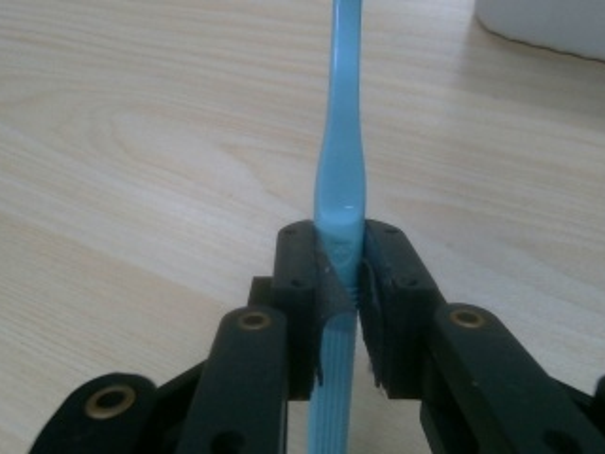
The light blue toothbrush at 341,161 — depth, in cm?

9.1 cm

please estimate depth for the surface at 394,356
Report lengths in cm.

7.4 cm

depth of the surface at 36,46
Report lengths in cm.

25.6 cm

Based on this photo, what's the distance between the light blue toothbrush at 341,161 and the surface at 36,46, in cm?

26.0 cm

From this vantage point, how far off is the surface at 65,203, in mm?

207 mm

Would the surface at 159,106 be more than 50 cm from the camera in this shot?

no

